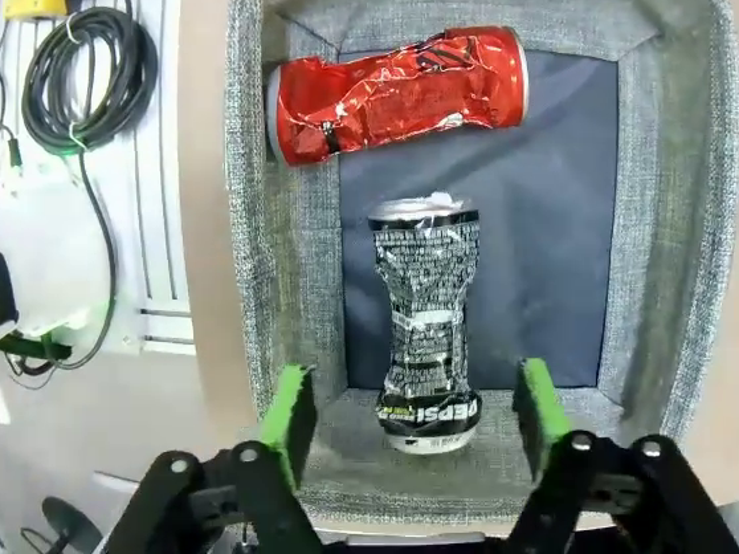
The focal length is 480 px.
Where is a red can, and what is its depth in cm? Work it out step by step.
Pixel: (399, 94)
Endpoints: (391, 50), (407, 138)
Size in the image = sqrt((407 - 391)**2 + (138 - 50)**2) = 89 px
Physical size ~ 4.3 cm
Distance from the camera = focal length * physical size / size in the image = 480 * 4.3 / 89 = 23.2 cm
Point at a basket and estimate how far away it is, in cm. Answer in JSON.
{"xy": [280, 183], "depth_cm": 24.6}
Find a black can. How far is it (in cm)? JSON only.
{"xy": [425, 317], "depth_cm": 23.0}
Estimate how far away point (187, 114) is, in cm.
26.6
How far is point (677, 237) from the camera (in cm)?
23.2
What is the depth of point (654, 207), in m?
0.25
